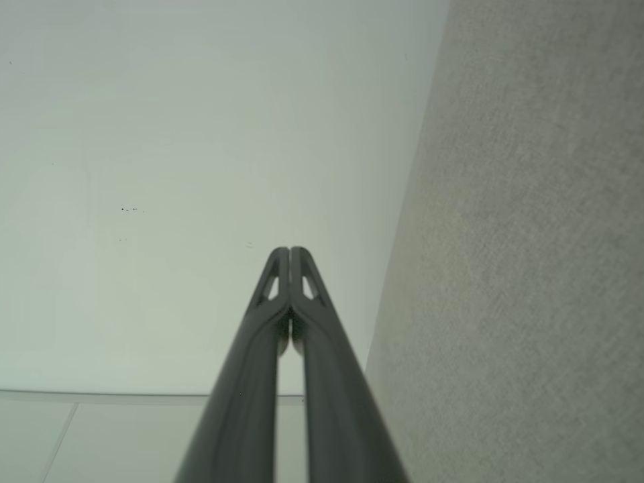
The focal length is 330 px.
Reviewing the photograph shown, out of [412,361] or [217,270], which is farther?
[217,270]

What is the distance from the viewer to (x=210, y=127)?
1.822 feet

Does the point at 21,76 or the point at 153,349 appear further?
the point at 153,349

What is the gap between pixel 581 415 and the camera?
15.7 cm

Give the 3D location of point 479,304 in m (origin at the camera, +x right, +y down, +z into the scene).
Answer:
(0.106, 0.043, 0.232)

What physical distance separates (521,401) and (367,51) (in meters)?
0.506

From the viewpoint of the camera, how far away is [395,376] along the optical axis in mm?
394

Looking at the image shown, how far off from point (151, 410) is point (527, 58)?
1140 millimetres

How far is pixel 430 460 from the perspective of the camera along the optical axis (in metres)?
0.302

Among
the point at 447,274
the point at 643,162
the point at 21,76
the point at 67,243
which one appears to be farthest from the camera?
the point at 67,243

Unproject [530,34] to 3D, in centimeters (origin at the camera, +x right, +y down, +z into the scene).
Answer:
(11.4, -11.3, 18.5)

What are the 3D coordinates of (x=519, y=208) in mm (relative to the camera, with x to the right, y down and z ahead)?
(111, -19, 195)

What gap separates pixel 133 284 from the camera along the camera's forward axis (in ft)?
2.409

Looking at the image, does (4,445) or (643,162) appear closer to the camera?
(643,162)

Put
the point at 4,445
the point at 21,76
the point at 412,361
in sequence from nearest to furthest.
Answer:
the point at 412,361
the point at 21,76
the point at 4,445

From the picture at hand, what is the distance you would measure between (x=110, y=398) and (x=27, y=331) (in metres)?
0.313

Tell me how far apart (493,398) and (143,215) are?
652 mm

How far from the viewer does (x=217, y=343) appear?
2.835ft

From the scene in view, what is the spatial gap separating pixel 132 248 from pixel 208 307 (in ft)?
0.755

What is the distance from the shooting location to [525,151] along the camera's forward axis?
0.190 metres

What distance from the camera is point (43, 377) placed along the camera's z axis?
2.957ft

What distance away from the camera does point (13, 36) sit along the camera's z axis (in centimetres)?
44.6

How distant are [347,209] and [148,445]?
0.801 meters
